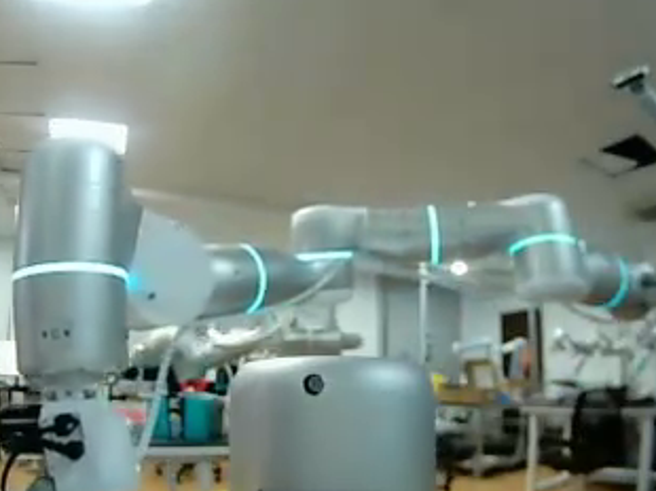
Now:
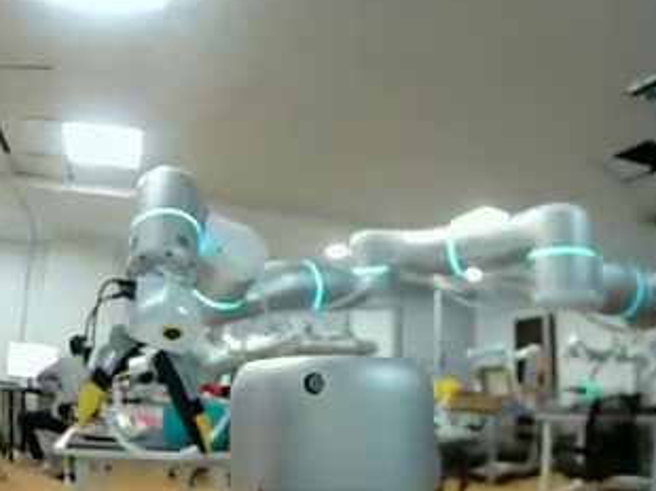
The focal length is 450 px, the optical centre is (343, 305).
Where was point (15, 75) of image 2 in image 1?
[2, 70]
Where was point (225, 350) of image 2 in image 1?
[209, 344]
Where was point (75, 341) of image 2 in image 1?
hidden
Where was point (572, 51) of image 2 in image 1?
[557, 46]
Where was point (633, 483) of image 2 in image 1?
[620, 475]
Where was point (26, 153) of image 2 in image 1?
[13, 149]
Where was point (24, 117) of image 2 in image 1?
[10, 113]
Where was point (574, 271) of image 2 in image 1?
[557, 259]
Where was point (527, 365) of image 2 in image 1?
[514, 358]
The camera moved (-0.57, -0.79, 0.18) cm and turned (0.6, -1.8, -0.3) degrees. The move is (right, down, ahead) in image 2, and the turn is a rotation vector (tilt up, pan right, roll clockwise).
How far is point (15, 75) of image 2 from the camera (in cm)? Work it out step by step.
Match in image 1: (2, 70)
Lens distortion: too large to triangulate
Depth by eye ~ 186.8 cm
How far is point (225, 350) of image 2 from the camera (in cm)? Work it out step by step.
Match in image 1: (209, 344)
Lens distortion: small
With the camera's turn undone = (209, 344) rotated by (-0.6, 1.8, 0.3) degrees = (224, 348)
Shift in y = 348 - 350 = -2 px, too small to triangulate
Depth by eye ~ 169.3 cm
